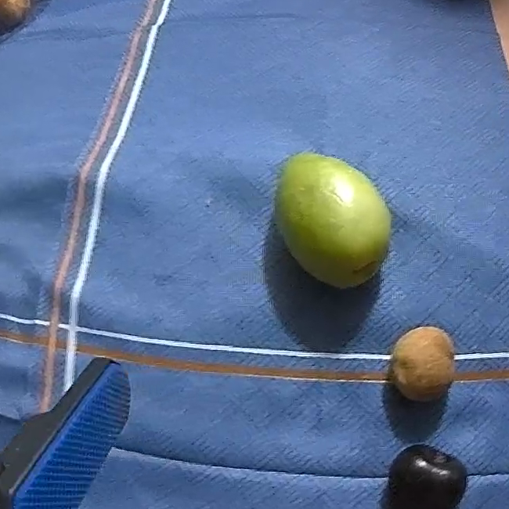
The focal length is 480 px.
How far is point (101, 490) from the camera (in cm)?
14.5
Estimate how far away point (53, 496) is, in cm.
6.7
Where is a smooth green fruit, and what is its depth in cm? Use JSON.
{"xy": [331, 215], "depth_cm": 16.1}
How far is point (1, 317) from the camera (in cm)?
17.4
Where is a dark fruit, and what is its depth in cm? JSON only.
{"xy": [427, 480], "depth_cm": 13.4}
